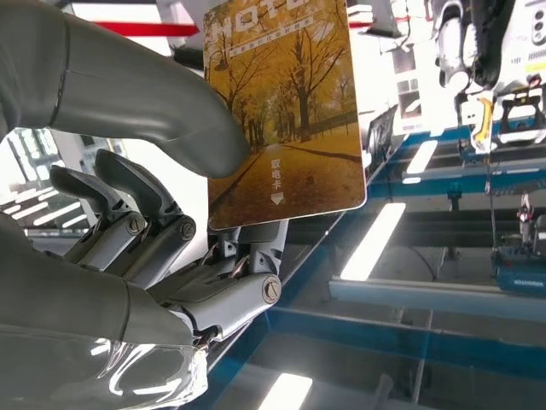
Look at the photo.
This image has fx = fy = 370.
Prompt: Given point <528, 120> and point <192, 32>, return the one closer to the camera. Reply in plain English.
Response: Looks like point <192, 32>.

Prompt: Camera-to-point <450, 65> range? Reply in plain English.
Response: The camera is 5.8 feet from point <450, 65>.

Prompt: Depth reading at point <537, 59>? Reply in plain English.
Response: Looks like 5.4 feet.

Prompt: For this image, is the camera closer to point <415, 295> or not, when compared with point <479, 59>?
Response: no

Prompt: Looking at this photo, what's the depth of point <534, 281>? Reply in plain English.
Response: Its depth is about 6.3 feet.

